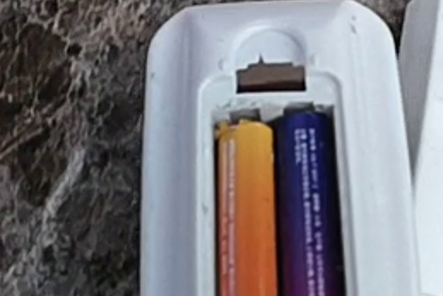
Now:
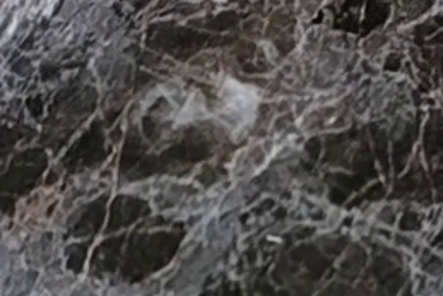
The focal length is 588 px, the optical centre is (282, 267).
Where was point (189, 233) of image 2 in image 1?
out of view
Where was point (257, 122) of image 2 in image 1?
out of view
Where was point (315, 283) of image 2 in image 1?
out of view
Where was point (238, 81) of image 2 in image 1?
out of view
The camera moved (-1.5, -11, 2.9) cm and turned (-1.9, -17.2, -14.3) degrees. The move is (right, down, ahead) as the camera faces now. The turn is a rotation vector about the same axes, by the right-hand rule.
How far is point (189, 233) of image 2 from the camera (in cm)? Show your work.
In image 1: out of view, so can't triangulate
Depth by eye ≈ 9.4 cm
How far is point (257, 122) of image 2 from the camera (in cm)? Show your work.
In image 1: out of view, so can't triangulate
Depth by eye ≈ 9.4 cm
